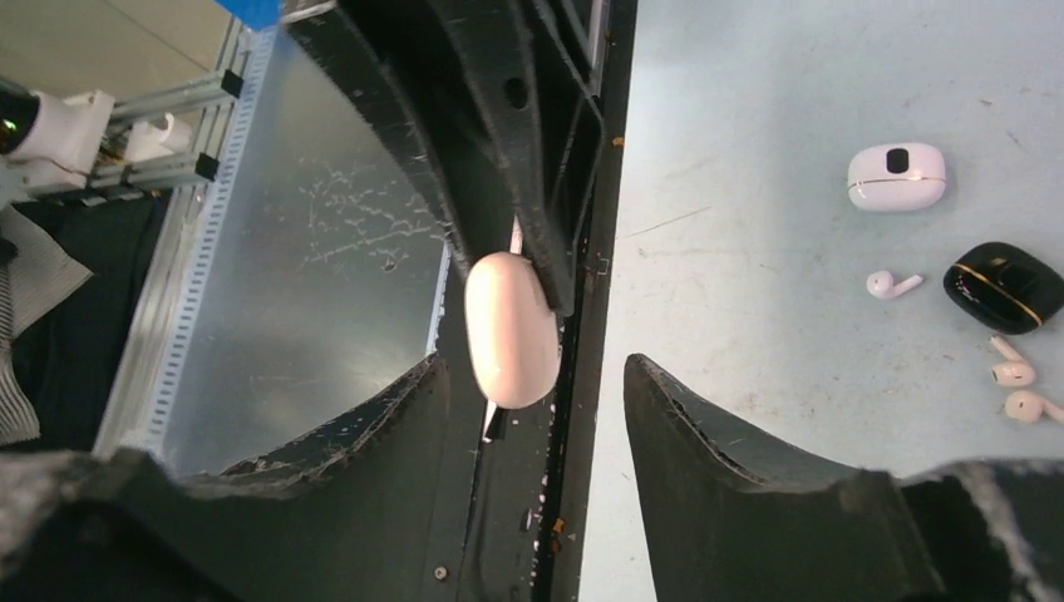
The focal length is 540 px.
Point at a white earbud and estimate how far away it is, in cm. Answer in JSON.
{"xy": [885, 289], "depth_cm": 33.9}
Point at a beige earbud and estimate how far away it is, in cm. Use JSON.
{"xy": [1025, 404], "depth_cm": 29.8}
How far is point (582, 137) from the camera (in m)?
0.21
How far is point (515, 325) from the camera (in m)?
0.17
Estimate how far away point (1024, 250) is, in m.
0.32
